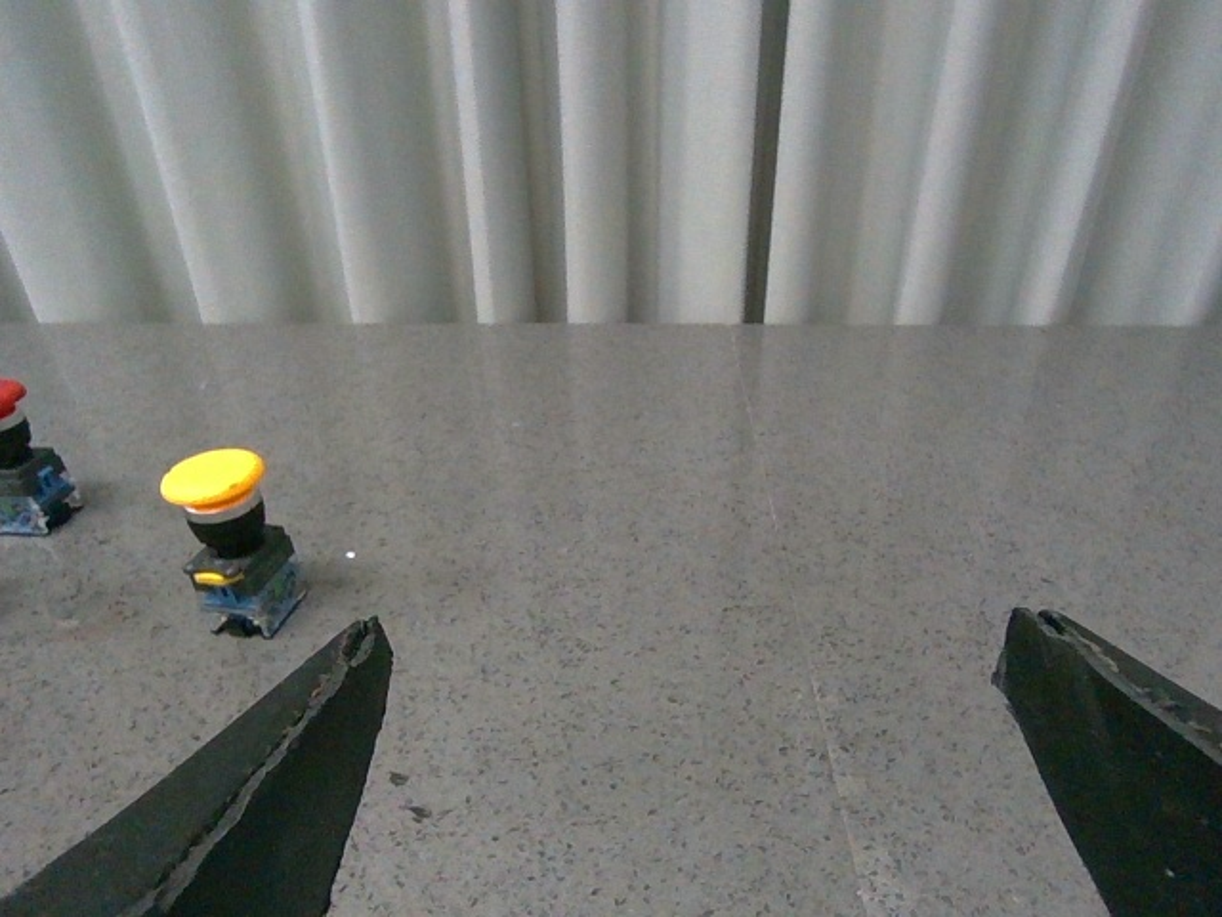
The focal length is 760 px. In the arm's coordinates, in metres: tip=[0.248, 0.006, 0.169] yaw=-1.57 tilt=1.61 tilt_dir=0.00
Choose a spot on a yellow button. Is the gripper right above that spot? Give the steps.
Yellow button: pixel (218, 478)
Spot straight below the gripper: below the picture
Offset right in the picture ≈ -0.167 m
Offset up in the picture ≈ 0.187 m
Picture right, in the arm's axes = (cos(yaw), sin(yaw)) = (cos(-1.57), sin(-1.57)) = (0.001, -1.000)
Picture up, in the arm's axes = (-sin(yaw), cos(yaw)) = (1.000, 0.001)
Move = offset right × picture right + offset up × picture up = -0.167 × (0.001, -1.000) + 0.187 × (1.000, 0.001) = (0.187, 0.167) m
Goal = tip + move = (0.248, 0.006) + (0.187, 0.167) = (0.435, 0.173) m
Distance to move = √(0.187² + 0.167²) = 0.251 m
Lined up (within 0.02 m)? 0.251 ≥ 0.02, so no
